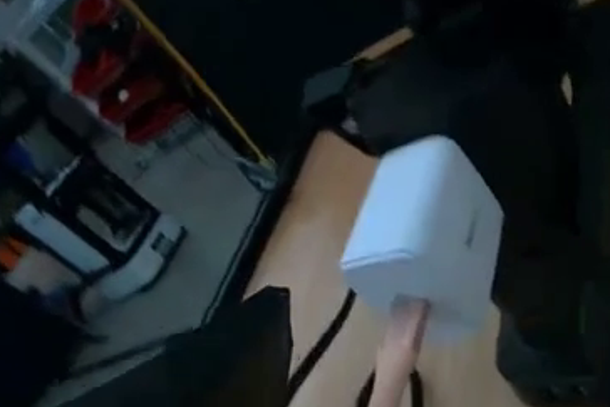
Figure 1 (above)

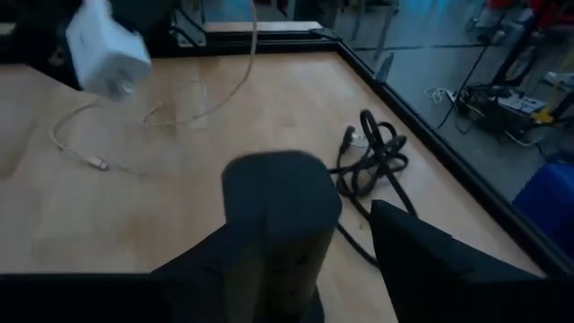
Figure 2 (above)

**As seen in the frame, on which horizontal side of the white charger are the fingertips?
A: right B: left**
A: right

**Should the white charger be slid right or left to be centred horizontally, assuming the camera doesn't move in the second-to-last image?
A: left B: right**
A: left

